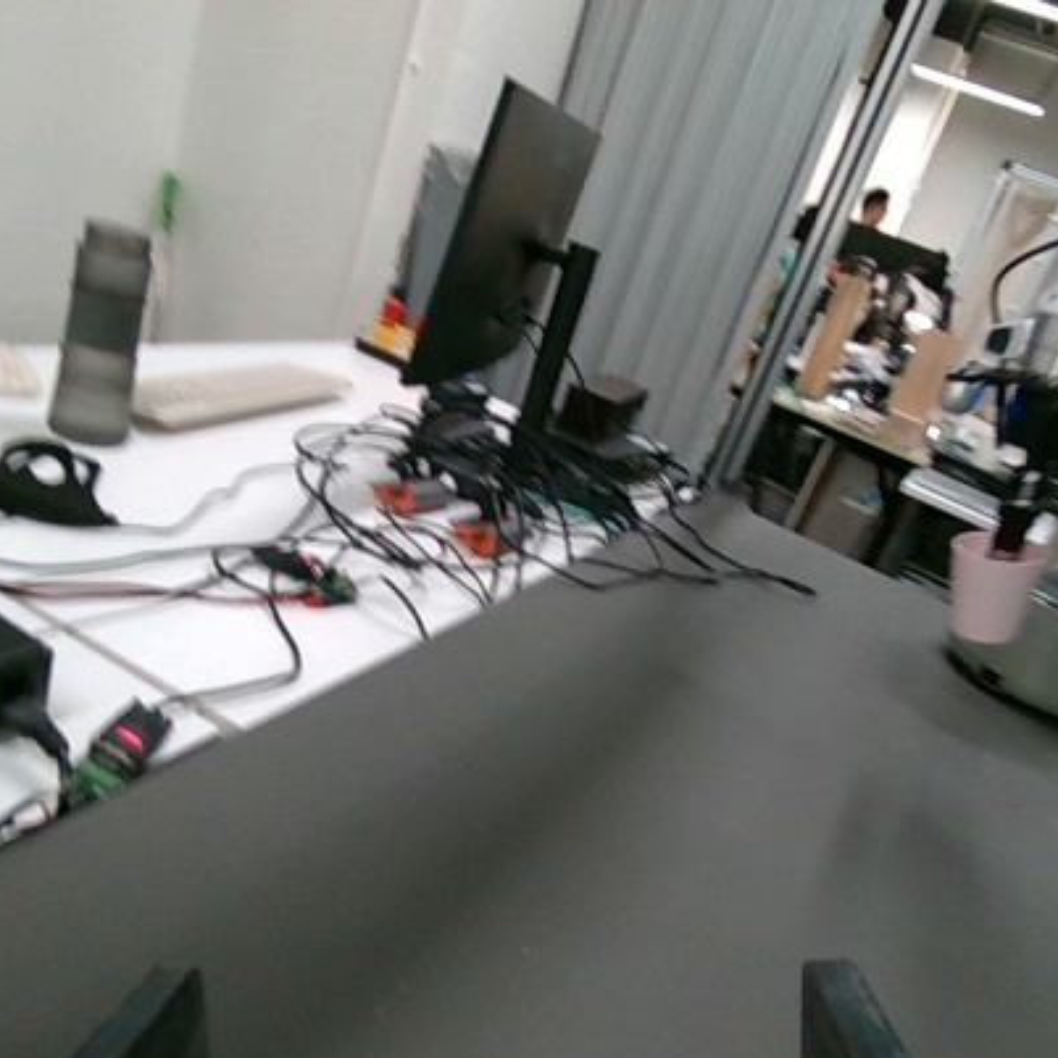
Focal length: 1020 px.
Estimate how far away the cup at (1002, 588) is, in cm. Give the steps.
Physical size ≈ 7.0 cm
Opposite edges: (951, 588), (1032, 588)
Size in pixels = 1032 - 951 = 81 px
Depth = focal length · physical size / size in pixels = 1020 · 7.0 / 81 = 88.1 cm
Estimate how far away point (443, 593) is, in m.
1.01
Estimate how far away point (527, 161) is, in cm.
109.2
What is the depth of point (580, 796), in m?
0.76
